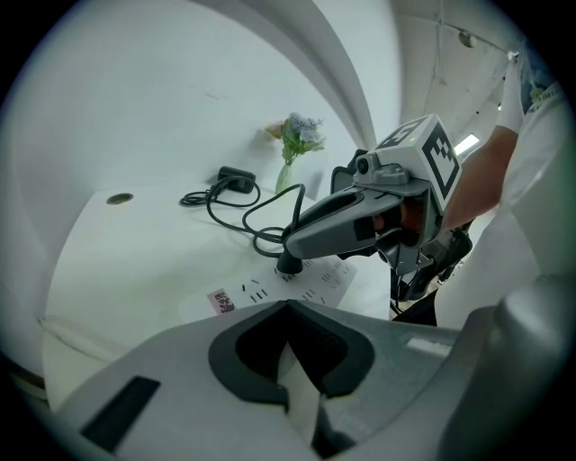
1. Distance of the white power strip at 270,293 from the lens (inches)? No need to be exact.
roughly 5 in
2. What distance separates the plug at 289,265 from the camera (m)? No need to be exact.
roughly 0.13 m
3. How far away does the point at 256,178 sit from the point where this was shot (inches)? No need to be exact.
roughly 24 in
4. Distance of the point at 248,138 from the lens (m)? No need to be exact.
roughly 0.46 m
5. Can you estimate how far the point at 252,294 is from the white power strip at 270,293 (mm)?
roughly 18 mm
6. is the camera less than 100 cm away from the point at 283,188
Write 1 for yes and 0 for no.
1
